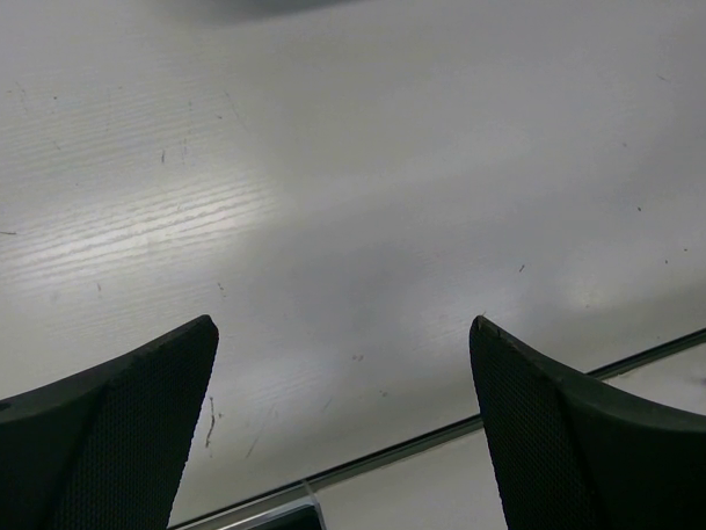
Q: Tell me how far into the scene the surface at <145, 63> sits, measured from the camera.
A: 31.8 cm.
Q: Work out how much farther the surface at <653, 187> lies from the camera than the surface at <271, 278> does.
A: 6.7 cm.
Q: Which lies at the greater depth: the surface at <220, 242> or the surface at <508, 487>?
A: The surface at <220, 242>.
